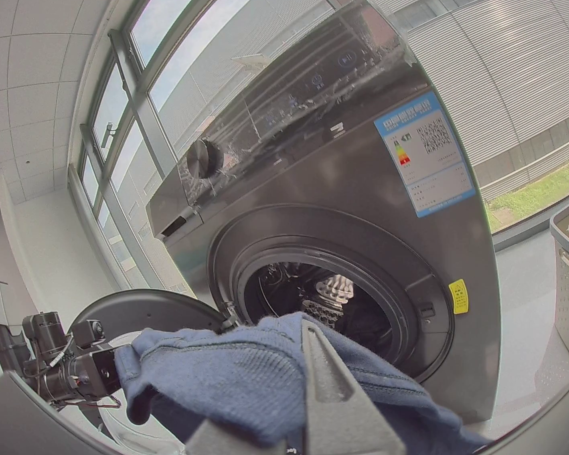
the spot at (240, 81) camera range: 97.8 centimetres.
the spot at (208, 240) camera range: 37.5 centimetres.
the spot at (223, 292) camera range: 43.5 centimetres.
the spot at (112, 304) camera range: 33.5 centimetres.
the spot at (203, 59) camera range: 102.6 centimetres.
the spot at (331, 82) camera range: 17.3 centimetres.
